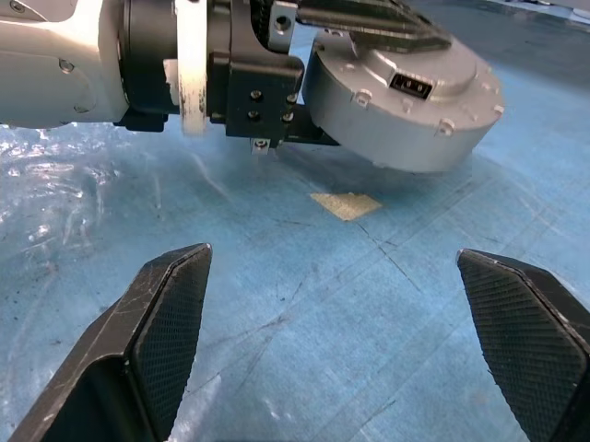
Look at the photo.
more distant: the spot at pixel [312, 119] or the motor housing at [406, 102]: the spot at pixel [312, 119]
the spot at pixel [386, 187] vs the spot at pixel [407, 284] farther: the spot at pixel [386, 187]
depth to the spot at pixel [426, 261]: 16 centimetres
